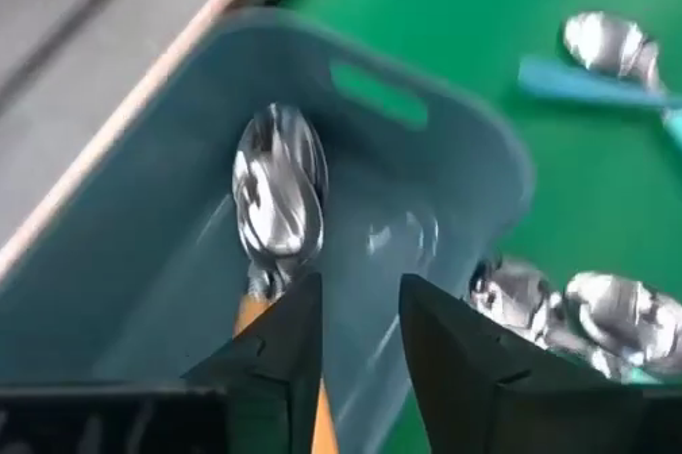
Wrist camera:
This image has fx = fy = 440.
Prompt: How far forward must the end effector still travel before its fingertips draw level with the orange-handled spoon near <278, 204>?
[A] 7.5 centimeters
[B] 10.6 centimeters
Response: [B]

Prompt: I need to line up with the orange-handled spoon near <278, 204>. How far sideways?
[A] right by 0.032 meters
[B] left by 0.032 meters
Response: [B]

